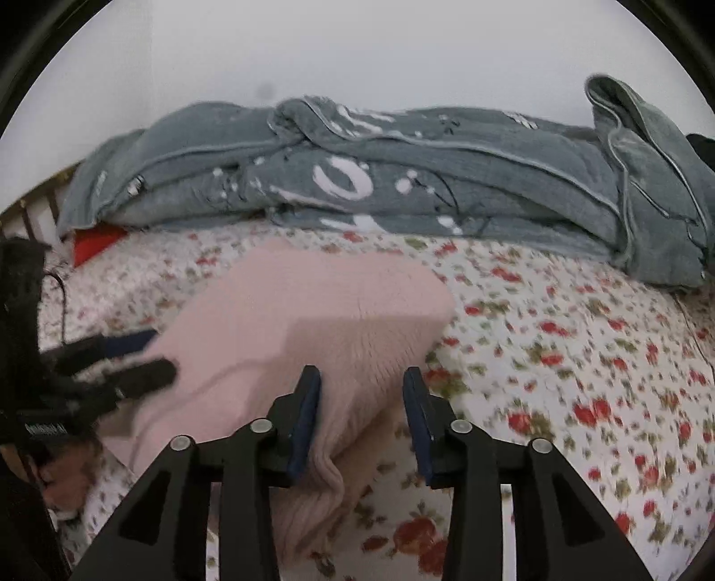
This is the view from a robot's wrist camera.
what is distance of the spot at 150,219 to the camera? 52.4 cm.
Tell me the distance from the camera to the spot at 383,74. 51.8 cm.
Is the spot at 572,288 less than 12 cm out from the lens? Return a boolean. False
